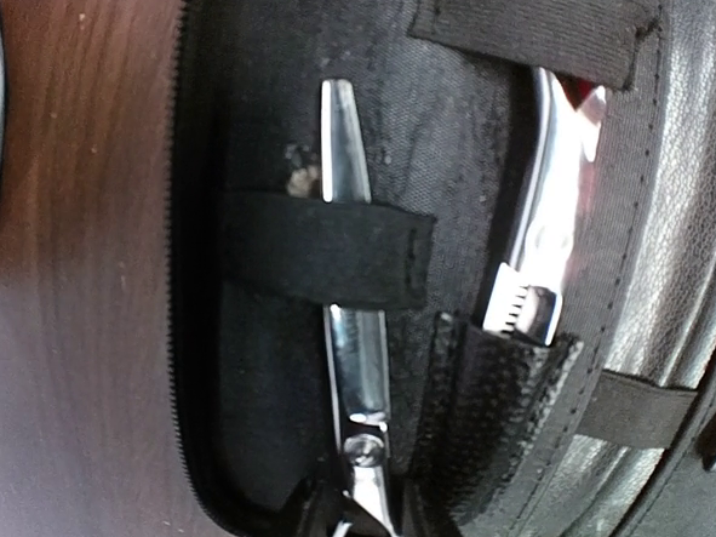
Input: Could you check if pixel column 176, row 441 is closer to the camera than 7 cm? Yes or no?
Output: no
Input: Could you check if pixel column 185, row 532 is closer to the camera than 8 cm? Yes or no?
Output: no
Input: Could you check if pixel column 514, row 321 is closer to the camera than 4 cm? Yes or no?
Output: no
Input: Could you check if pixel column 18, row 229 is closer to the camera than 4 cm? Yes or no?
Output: no
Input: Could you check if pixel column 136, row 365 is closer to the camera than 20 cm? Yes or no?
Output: yes
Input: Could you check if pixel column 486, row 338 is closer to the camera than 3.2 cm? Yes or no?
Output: no
